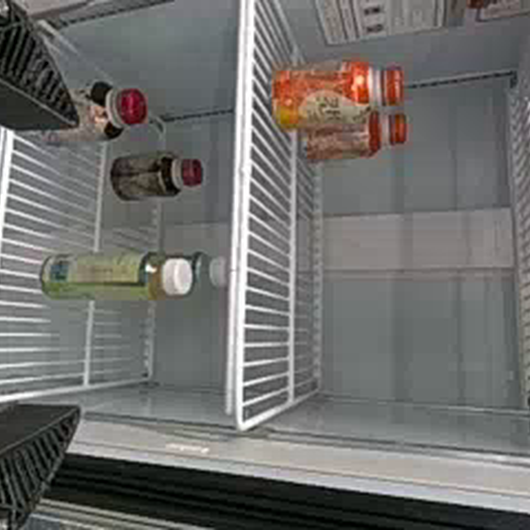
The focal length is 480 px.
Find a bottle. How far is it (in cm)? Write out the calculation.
Location: (140, 274)
Endpoints: (115, 255), (115, 299)
Apparent size = 299 − 255 = 44 px
Actual size ≈ 5.0 cm
Distance from the camera = focal length × actual size ÷ apparent size = 480 × 5.0 ÷ 44 = 54.5 cm
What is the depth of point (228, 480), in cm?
28.1
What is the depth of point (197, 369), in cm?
77.4
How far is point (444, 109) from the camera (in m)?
0.716
